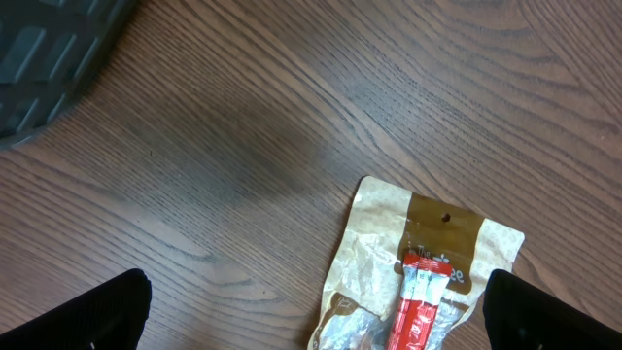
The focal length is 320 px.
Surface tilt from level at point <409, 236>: 24°
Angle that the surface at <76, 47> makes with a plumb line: 8°
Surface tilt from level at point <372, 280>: 18°
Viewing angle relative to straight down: 16°
